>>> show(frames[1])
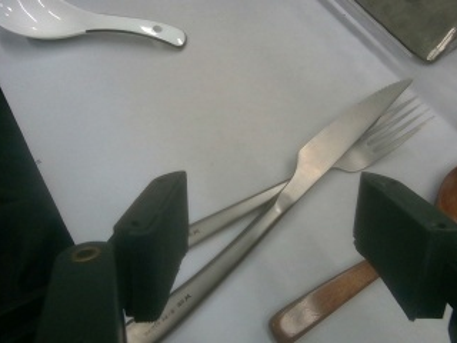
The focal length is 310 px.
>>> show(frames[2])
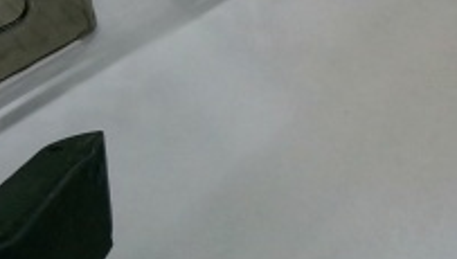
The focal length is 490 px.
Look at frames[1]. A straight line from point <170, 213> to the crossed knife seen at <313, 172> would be five inches long.
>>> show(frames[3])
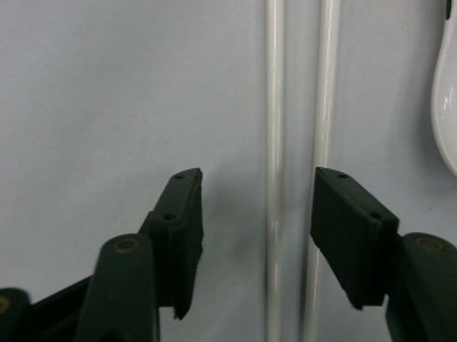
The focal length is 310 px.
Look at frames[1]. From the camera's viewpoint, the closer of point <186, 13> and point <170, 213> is point <170, 213>.
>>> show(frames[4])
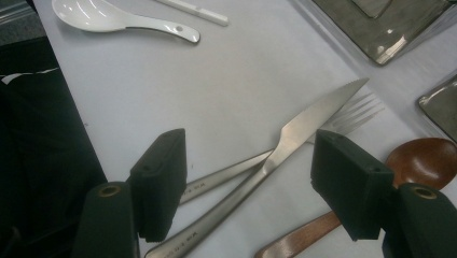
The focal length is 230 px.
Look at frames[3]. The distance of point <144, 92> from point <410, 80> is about four inches.
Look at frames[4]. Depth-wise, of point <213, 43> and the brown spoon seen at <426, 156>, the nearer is the brown spoon seen at <426, 156>.
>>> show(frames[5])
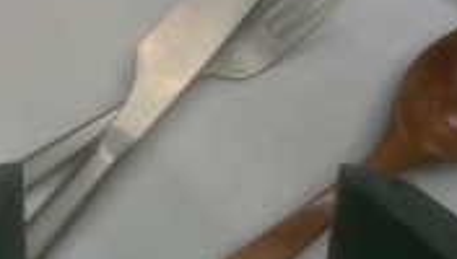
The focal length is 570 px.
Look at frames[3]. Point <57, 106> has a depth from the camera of five inches.
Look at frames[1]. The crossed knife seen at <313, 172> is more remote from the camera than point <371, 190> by four inches.
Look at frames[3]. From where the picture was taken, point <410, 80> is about five inches away.
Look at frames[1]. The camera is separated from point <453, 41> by eight inches.
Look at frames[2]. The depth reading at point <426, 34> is eleven inches.
